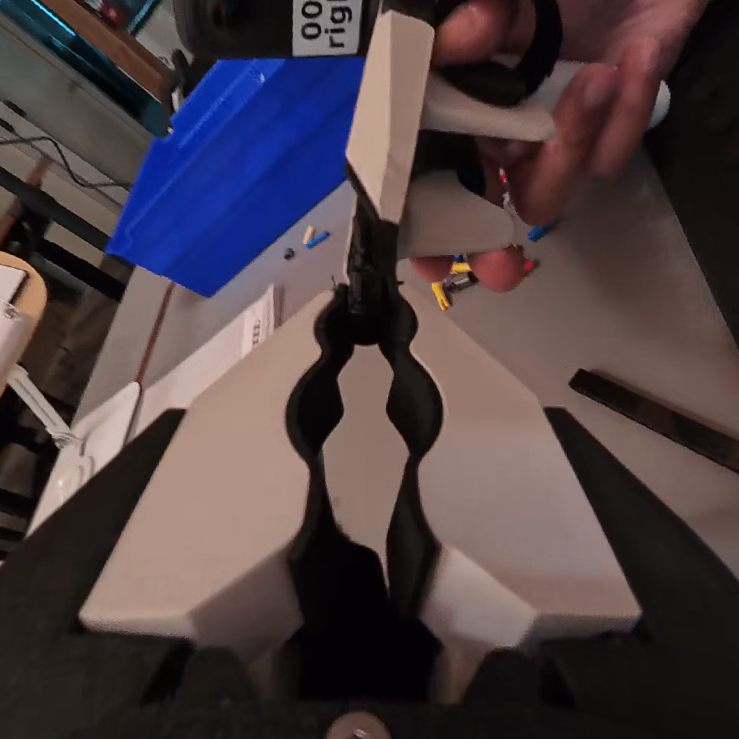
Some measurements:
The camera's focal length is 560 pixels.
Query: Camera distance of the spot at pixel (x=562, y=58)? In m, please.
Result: 0.230 m.
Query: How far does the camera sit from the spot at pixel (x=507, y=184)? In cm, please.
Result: 22.4 cm.
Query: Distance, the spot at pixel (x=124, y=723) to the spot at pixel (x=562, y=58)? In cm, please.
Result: 26.0 cm.
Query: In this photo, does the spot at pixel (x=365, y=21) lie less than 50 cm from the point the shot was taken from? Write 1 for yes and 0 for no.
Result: 1
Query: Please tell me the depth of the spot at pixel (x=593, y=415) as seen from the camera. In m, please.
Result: 0.214 m.
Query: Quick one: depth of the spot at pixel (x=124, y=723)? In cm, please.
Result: 5.2 cm.
